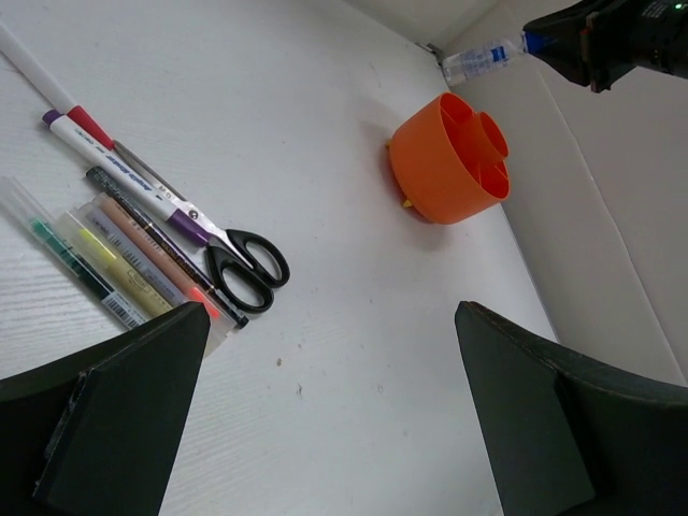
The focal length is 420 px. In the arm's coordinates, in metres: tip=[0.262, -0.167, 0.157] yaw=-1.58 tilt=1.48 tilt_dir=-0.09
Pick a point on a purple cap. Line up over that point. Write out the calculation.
Purple cap: at (54, 113)
Going straight down, the gripper lands at: (164, 395)
Gap right in the image: about -0.109 m
Gap up in the image: about 0.151 m
Image right, in the arm's axes = (cos(yaw), sin(yaw)) = (cos(-1.58), sin(-1.58)) = (-0.009, -1.000)
Image up, in the arm's axes = (-sin(yaw), cos(yaw)) = (1.000, -0.009)
Move = gap right * image right + gap up * image up = -0.109 * (-0.009, -1.000) + 0.151 * (1.000, -0.009) = (0.152, 0.108) m
New position = tip + move = (0.262, -0.167) + (0.152, 0.108) = (0.414, -0.059) m
Distance to move = sqrt(0.152^2 + 0.108^2) = 0.186 m
Lined up before moving (within 0.02 m)? 0.186 >= 0.02, so no
